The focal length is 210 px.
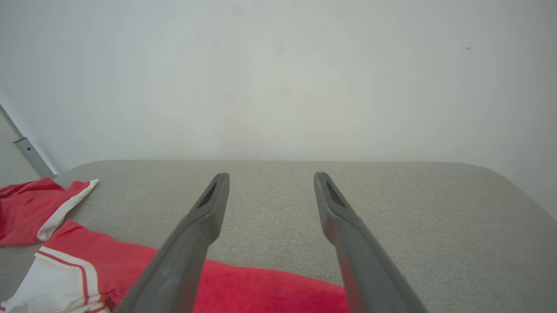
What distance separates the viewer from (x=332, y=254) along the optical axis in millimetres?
259

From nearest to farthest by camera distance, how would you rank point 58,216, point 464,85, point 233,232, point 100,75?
point 233,232 < point 58,216 < point 464,85 < point 100,75

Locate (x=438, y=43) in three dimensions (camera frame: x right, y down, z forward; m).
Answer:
(0.335, -0.233, 0.428)

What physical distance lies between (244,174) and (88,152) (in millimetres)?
749

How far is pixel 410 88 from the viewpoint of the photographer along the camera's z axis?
0.48 metres

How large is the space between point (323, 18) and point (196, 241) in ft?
1.67

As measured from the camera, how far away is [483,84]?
0.45 metres

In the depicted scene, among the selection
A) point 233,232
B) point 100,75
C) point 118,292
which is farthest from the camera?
point 100,75

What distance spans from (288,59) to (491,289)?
510 mm

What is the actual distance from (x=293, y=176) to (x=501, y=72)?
0.50 meters

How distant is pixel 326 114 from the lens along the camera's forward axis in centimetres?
54.8

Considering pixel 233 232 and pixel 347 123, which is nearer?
pixel 233 232

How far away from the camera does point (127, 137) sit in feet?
2.34

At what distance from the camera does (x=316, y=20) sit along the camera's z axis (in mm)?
450

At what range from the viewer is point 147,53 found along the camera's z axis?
0.56 meters

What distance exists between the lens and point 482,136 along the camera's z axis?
499 mm

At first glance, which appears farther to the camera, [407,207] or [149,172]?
[149,172]

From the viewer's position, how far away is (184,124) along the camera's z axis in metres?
0.65

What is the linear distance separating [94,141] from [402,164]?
3.217 ft

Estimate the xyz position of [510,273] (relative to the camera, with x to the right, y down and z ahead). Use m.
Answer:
(0.262, 0.133, 0.222)

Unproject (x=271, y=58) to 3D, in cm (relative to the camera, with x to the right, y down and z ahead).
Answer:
(-1.4, -23.2, 50.4)

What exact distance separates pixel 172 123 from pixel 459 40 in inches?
29.28

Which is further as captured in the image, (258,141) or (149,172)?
(258,141)
